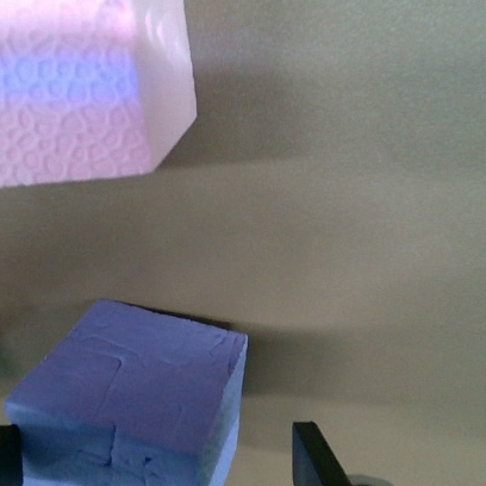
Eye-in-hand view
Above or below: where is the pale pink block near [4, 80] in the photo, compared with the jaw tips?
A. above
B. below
A.
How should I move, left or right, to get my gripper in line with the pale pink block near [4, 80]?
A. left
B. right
A.
